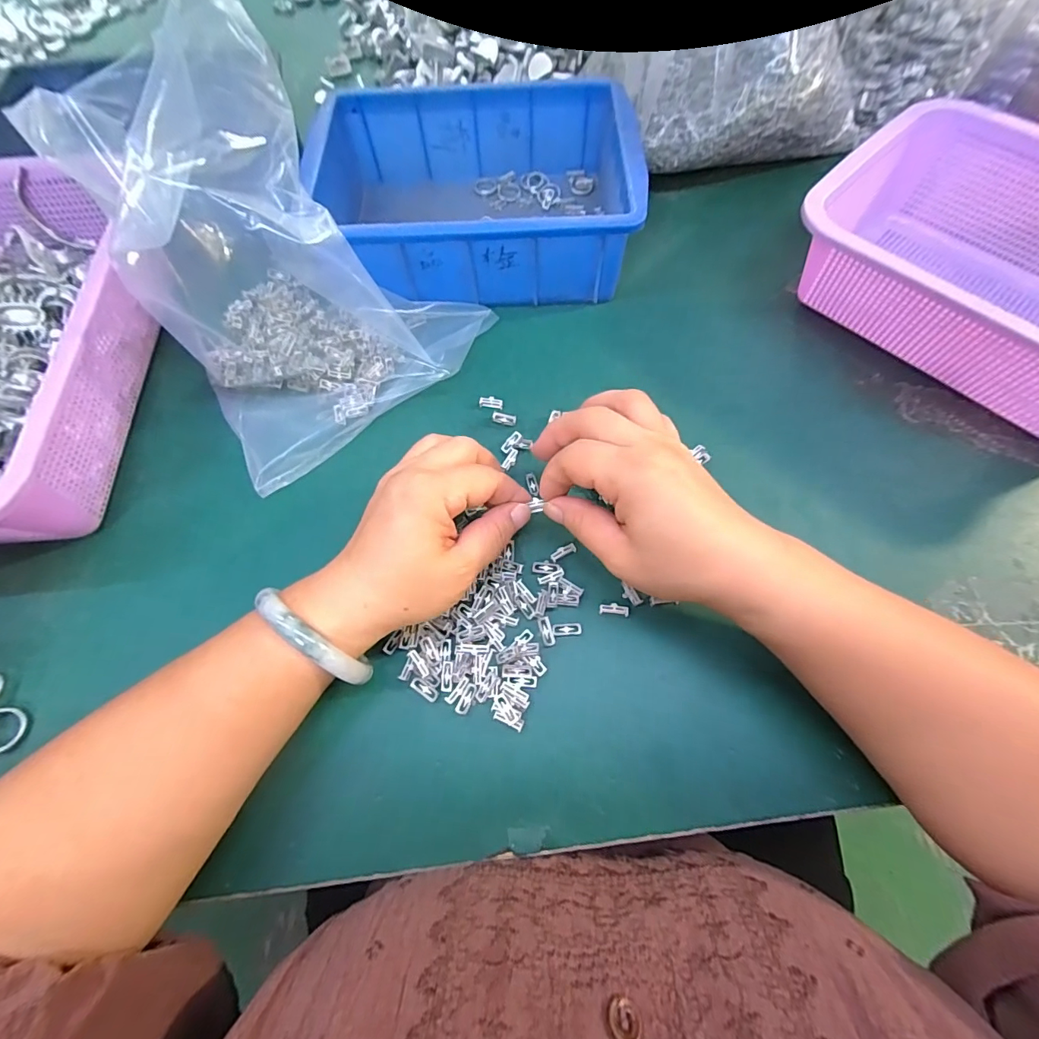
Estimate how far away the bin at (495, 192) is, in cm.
36.6
